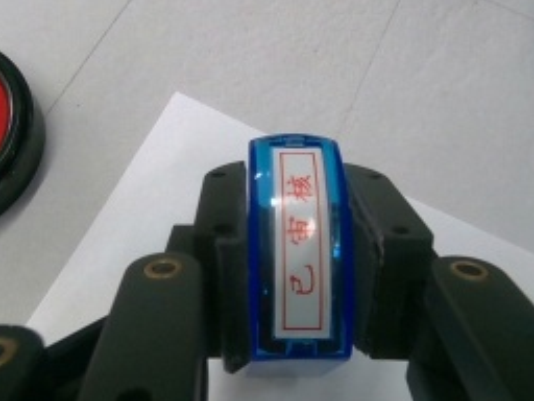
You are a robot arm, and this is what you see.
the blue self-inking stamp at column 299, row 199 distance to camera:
0.082 m
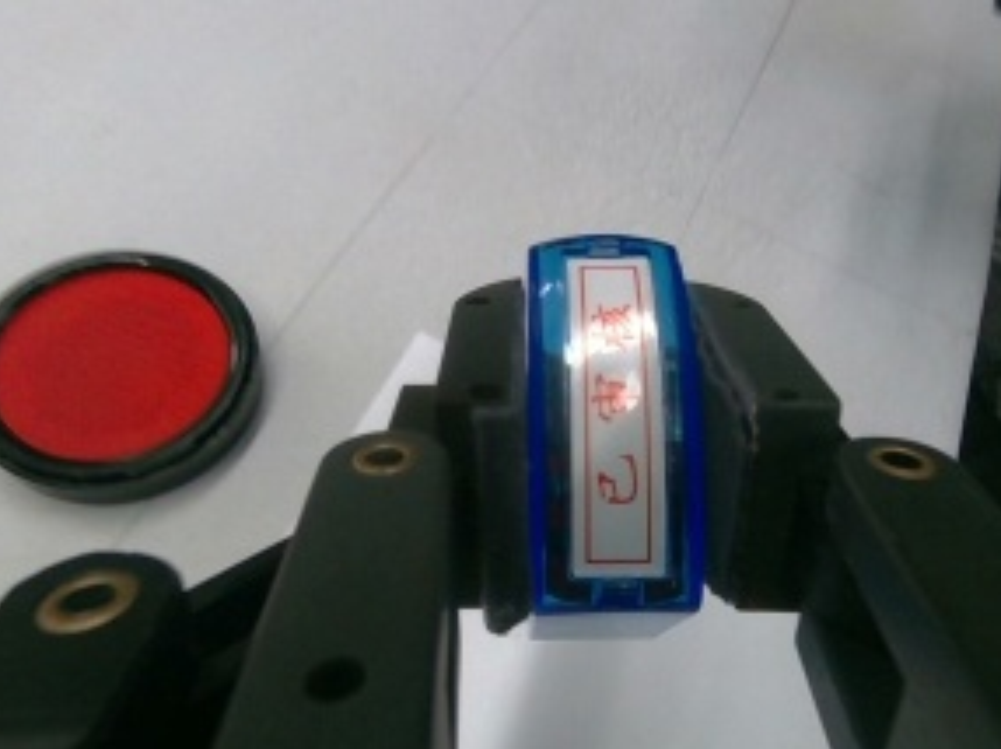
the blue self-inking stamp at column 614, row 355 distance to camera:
0.084 m
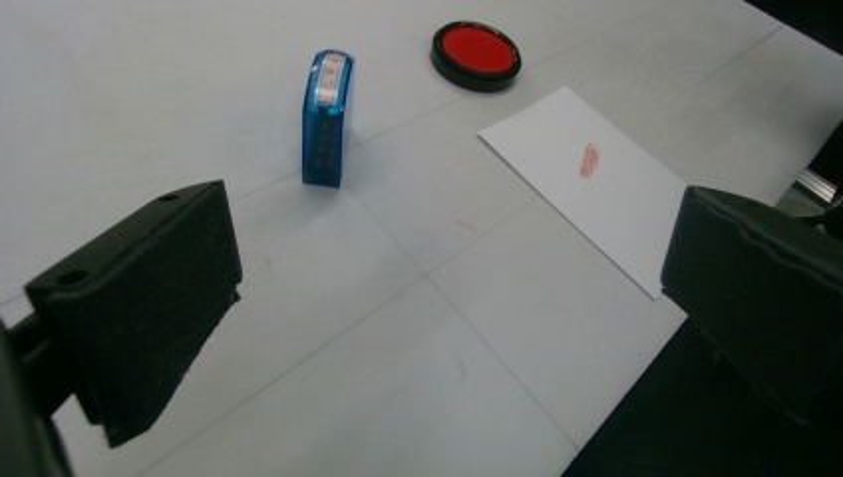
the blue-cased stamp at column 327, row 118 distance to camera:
0.203 m
